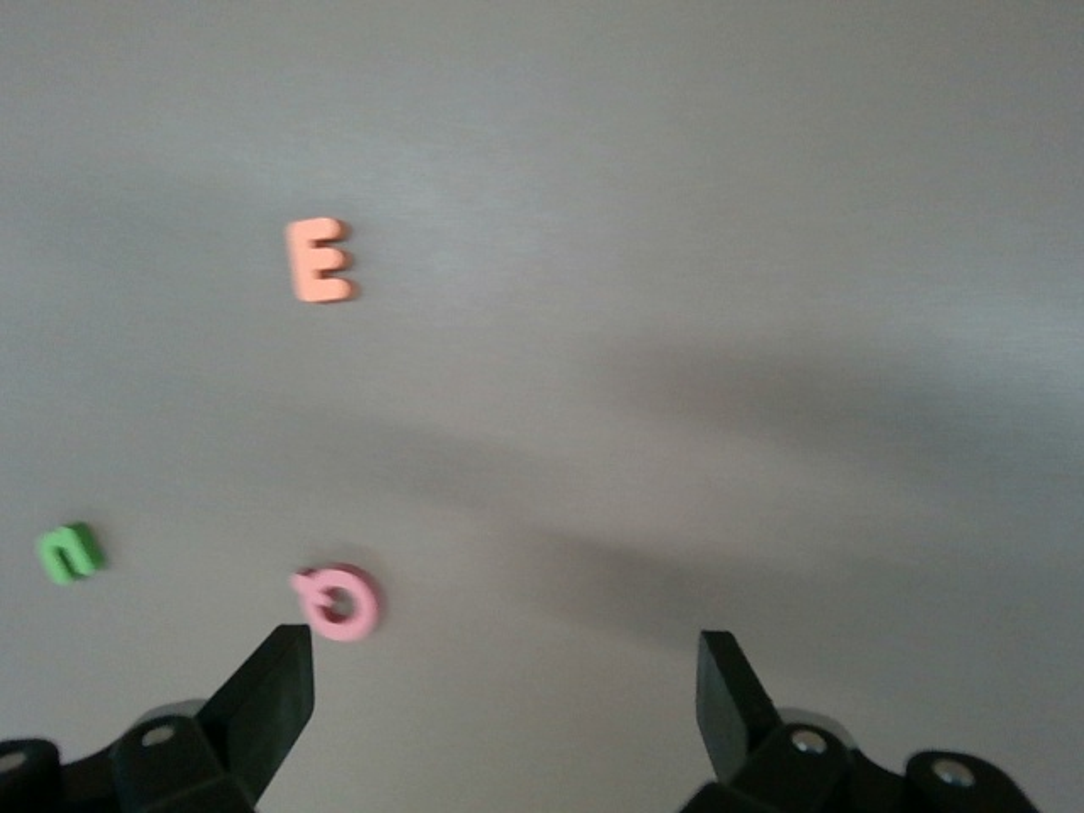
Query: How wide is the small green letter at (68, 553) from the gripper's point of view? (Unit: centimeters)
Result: 2.6 cm
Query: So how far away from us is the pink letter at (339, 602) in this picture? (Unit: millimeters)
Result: 286 mm
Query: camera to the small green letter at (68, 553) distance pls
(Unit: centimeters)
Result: 30.5 cm
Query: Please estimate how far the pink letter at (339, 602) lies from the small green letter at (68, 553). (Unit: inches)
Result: 5.3 in
